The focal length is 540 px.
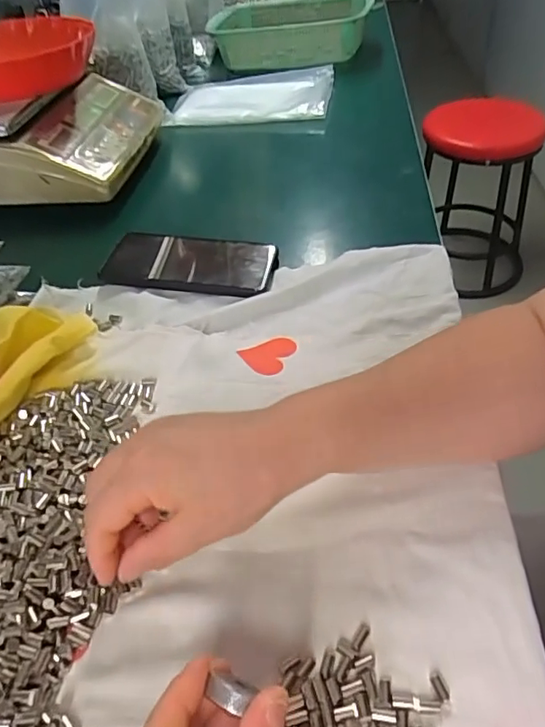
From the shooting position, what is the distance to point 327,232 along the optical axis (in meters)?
0.547

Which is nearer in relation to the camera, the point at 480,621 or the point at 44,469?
the point at 480,621

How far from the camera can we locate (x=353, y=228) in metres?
0.555

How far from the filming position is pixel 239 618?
29.1 centimetres

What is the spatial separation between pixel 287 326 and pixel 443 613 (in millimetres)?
244

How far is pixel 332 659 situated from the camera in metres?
0.272

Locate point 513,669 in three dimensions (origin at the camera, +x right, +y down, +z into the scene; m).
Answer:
(0.116, 0.147, 0.265)

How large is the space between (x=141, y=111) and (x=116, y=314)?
0.405 metres

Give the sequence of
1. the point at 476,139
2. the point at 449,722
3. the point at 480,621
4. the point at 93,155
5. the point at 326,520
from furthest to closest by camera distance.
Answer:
the point at 476,139, the point at 93,155, the point at 326,520, the point at 480,621, the point at 449,722

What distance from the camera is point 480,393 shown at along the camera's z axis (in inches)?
12.61

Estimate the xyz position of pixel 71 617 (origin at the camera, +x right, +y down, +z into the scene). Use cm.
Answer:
(-10.7, 13.5, 29.7)

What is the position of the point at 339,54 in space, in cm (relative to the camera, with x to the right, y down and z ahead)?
(11.8, -54.3, 91.8)

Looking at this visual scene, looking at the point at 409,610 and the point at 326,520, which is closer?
the point at 409,610

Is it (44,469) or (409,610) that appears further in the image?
(44,469)

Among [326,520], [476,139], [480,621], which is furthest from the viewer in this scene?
[476,139]

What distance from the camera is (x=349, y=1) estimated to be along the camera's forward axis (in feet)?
2.995

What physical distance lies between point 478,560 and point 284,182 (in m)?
0.491

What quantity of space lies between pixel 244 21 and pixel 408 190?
58.1 centimetres

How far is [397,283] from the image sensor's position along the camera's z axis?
1.584 ft

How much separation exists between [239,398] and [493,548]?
19.6 centimetres

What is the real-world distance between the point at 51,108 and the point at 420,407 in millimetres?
591

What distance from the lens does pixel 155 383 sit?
42.1cm

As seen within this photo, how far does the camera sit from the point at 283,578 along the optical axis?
30.4cm
